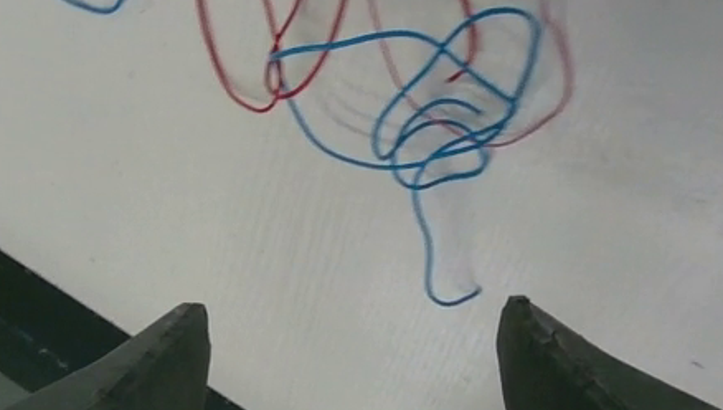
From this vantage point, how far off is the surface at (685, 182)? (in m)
0.236
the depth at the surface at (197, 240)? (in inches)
14.2
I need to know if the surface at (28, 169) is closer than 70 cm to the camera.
yep
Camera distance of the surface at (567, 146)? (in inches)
9.8
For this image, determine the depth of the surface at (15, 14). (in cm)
34.5
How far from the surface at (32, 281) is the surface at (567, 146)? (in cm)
35.5
